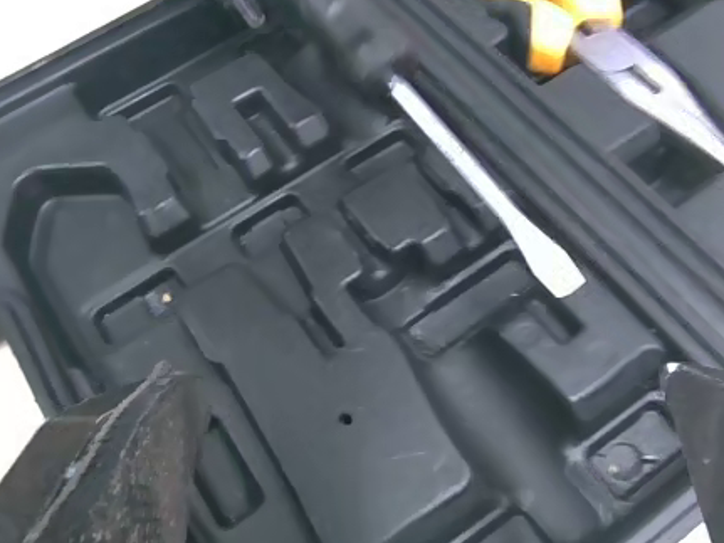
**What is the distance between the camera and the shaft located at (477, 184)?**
Around 7.4 inches

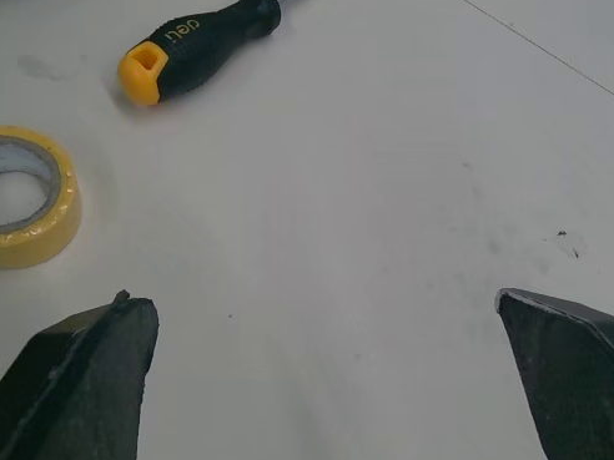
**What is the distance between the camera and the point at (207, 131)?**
Around 8.9 inches

